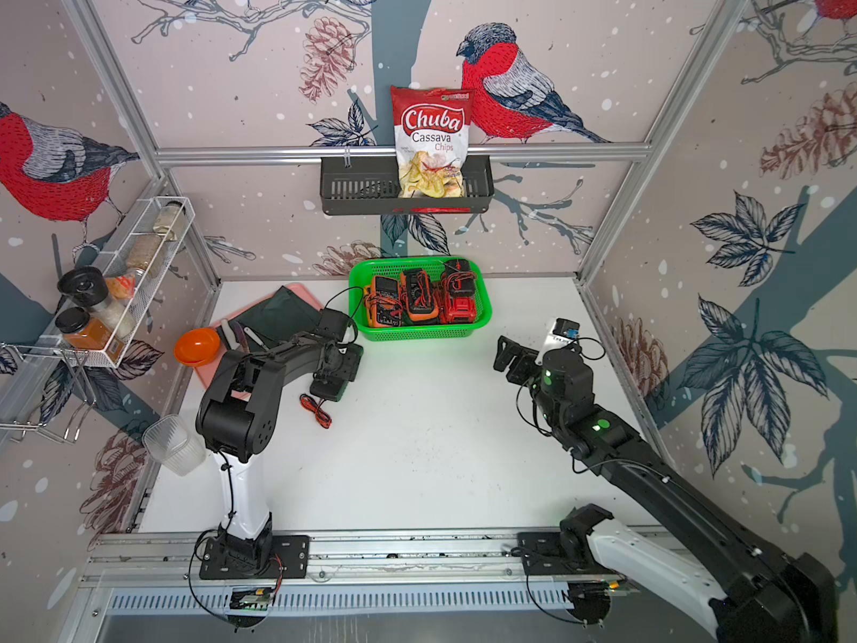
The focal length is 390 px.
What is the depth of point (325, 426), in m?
0.911
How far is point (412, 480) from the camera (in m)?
0.851
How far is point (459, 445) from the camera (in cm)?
89.1
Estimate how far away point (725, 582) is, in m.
0.425
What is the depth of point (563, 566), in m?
0.730
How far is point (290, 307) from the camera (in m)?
1.153
